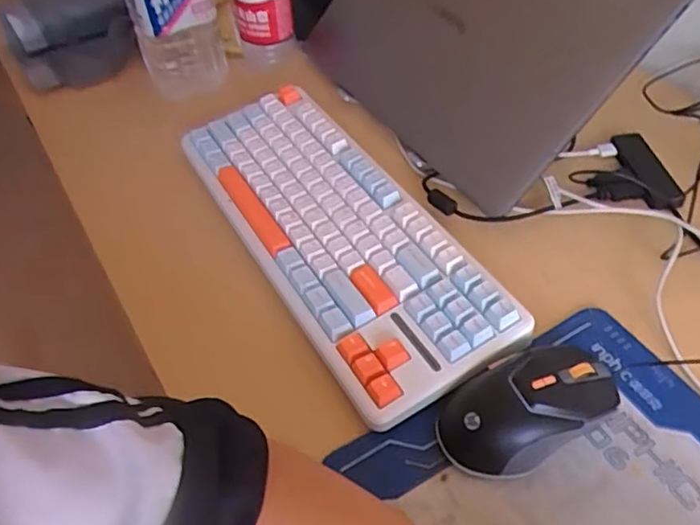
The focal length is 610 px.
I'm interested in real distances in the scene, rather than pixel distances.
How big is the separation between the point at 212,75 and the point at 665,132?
50.4 cm

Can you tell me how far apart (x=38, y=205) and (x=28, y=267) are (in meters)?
0.18

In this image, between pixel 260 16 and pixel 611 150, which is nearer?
pixel 611 150

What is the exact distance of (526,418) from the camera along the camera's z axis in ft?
1.22

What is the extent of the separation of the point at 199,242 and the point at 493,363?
547 millimetres

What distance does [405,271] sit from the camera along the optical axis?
453mm

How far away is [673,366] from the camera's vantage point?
16.06 inches

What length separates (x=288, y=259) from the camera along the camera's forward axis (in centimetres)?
47.6

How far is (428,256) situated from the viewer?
0.46 meters

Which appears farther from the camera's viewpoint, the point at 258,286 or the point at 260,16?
the point at 258,286

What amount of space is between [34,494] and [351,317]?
23.3 centimetres

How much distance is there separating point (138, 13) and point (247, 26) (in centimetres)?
13.4

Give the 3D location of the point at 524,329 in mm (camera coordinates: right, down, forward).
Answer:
(120, 46, 418)

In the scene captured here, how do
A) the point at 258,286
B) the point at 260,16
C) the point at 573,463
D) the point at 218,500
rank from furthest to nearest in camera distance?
the point at 258,286 > the point at 260,16 > the point at 573,463 > the point at 218,500

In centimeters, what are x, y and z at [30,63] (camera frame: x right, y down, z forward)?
(-40.4, -25.2, 76.7)

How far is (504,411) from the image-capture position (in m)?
0.37

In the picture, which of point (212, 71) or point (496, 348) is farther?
point (212, 71)

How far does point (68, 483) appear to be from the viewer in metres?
0.26

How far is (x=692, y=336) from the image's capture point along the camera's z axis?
0.44m

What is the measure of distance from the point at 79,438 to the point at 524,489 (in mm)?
255

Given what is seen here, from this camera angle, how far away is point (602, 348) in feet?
1.43

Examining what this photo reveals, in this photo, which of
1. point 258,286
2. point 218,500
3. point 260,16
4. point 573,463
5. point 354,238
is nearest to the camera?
point 218,500

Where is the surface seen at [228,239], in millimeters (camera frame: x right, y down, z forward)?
(-167, -31, 839)
